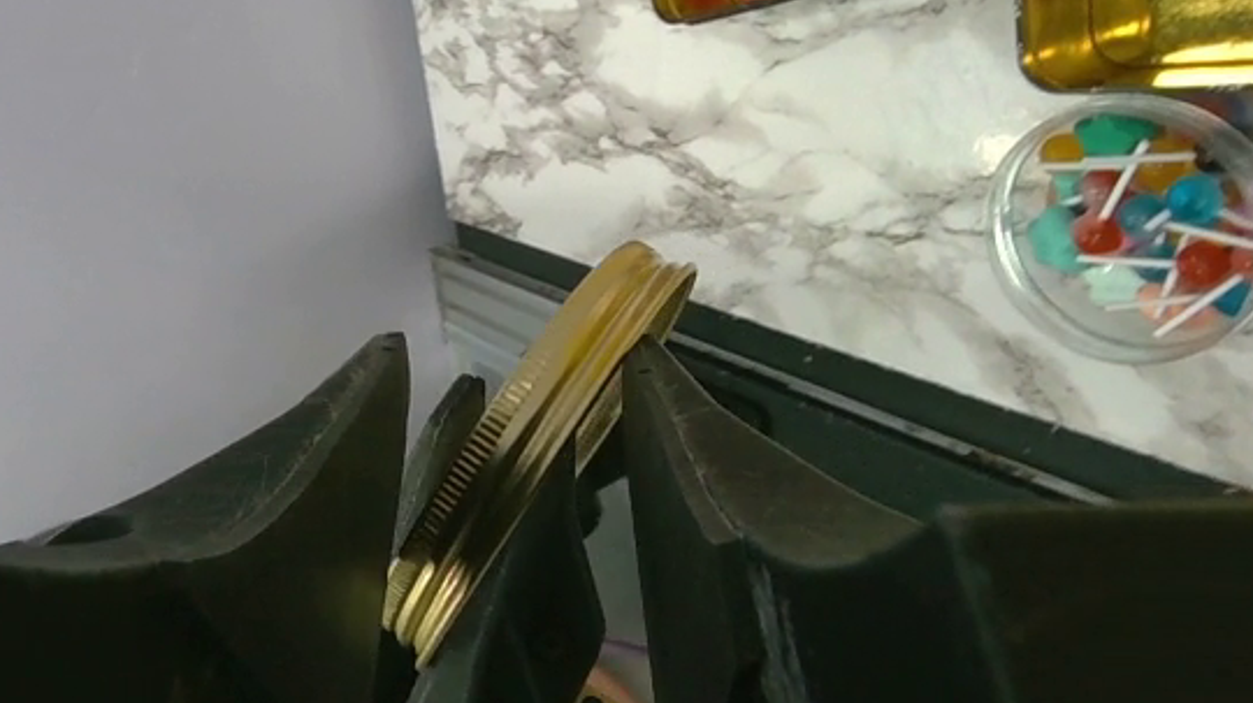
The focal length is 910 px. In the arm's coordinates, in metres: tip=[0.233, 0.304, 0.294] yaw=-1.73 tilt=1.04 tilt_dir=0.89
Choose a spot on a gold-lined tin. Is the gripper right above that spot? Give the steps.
Gold-lined tin: at (1203, 29)
Going straight down, the gripper lands at: (670, 300)
Gap right in the image ≈ -0.012 m (measured parallel to the ground, though from here the point appears right of the landing spot)
Gap up in the image ≈ 0.018 m
Image right, in the arm's axes = (cos(yaw), sin(yaw)) = (cos(-1.73), sin(-1.73)) = (-0.159, -0.987)
Image up, in the arm's axes = (-sin(yaw), cos(yaw)) = (0.987, -0.159)
Move = gap right · image right + gap up · image up = -0.012 · (-0.159, -0.987) + 0.018 · (0.987, -0.159) = (0.020, 0.009) m
Target = tip + move = (0.233, 0.304) + (0.020, 0.009) = (0.253, 0.313) m
Distance to move = √(0.020² + 0.009²) = 0.022 m
Lined up (within 0.02 m)? 0.022 ≥ 0.02, so no
